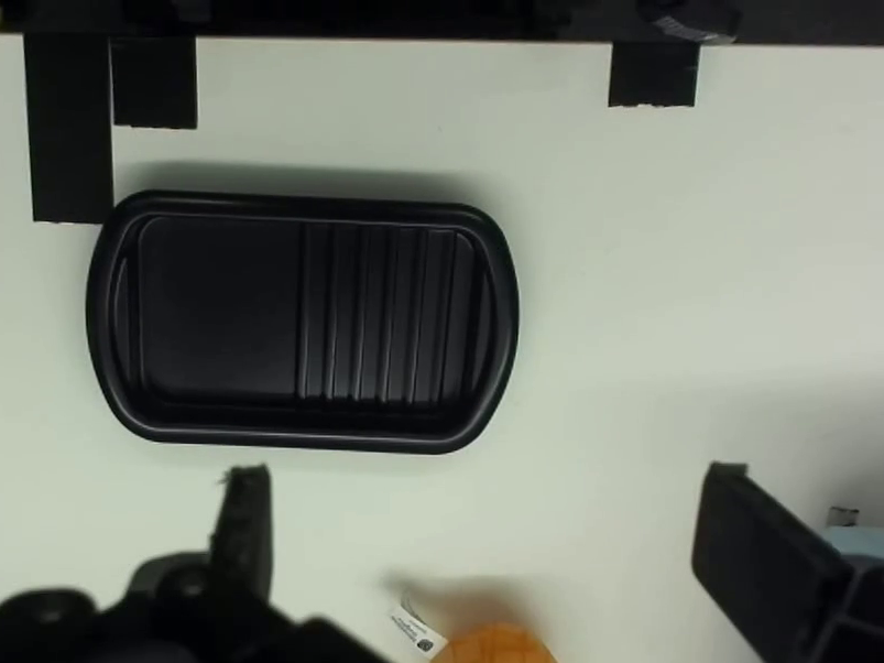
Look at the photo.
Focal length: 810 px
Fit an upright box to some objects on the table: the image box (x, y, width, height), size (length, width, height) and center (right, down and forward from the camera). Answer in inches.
black rectangular tray: [86, 192, 433, 262], [10.1, 5.9, 1.0], [-3.4, -0.2, 19.5] in

